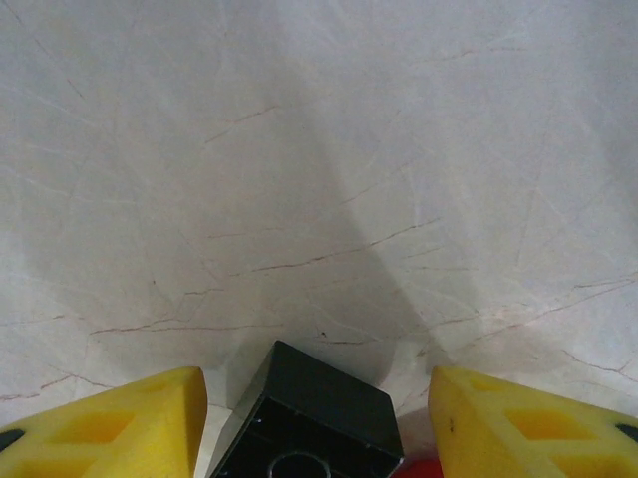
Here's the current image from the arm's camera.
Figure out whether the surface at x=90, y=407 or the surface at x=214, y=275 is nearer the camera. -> the surface at x=90, y=407
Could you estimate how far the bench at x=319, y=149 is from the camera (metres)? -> ~0.083 m
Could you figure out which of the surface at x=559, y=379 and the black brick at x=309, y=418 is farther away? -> the surface at x=559, y=379
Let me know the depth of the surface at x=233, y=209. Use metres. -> ~0.088 m
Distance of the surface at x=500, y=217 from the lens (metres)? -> ~0.086 m
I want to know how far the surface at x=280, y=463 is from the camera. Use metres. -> ~0.080 m
